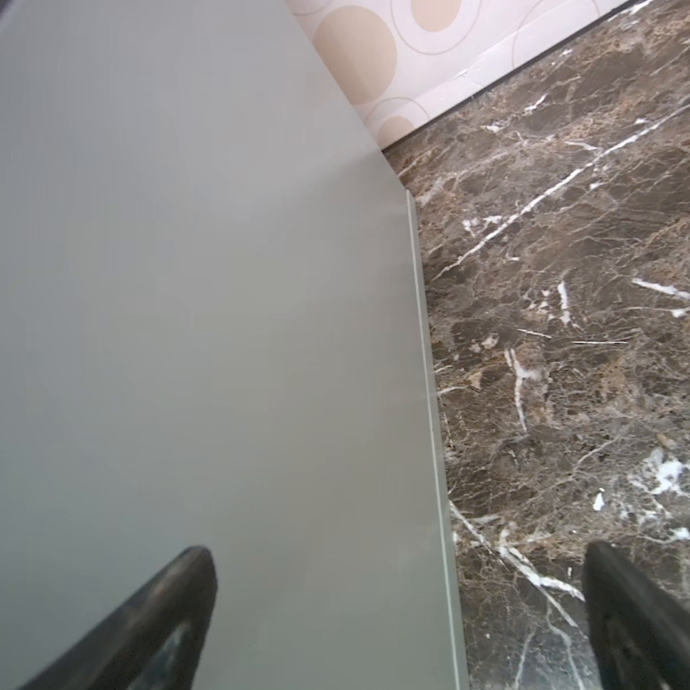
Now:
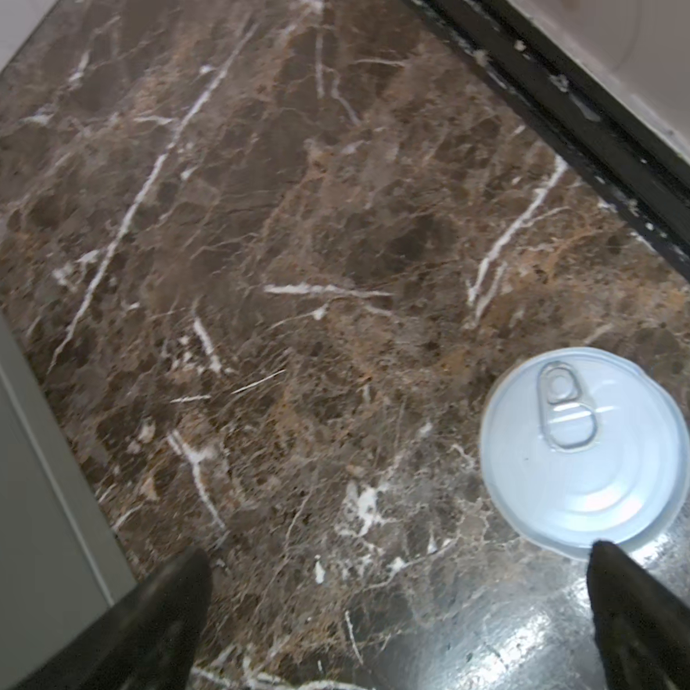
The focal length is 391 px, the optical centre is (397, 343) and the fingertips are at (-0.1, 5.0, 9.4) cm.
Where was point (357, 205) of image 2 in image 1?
out of view
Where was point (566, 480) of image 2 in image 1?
out of view
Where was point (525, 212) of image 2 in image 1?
out of view
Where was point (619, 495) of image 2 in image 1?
out of view
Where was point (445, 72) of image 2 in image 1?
out of view
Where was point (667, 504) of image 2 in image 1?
out of view
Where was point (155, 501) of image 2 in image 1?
[477, 389]
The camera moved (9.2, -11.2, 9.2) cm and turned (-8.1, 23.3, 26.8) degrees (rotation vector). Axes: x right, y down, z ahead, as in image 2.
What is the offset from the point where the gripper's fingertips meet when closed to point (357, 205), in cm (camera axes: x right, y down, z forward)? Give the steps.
Match in image 1: out of view, so can't triangulate
Estimated depth ~ 24.4 cm
Right of the camera ~ -2.5 cm
Down from the camera ~ -8.1 cm
From the fingertips = (right, down, depth) - fingertips = (-2.5, -8.1, 24.4) - (-0.1, 5.0, 9.4) = (-2.4, -13.1, 15.0) cm
If I closed now, would that point be between the fingertips? no
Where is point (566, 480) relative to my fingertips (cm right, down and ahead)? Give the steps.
Match in image 1: out of view, so can't triangulate
Estimated depth ~ 15.5 cm
Right of the camera ~ 6.7 cm
Down from the camera ~ 5.1 cm
From the fingertips = (right, down, depth) - fingertips = (6.7, 5.1, 15.5) - (-0.1, 5.0, 9.4) = (6.8, 0.1, 6.1) cm
If I closed now, would that point be between the fingertips? no
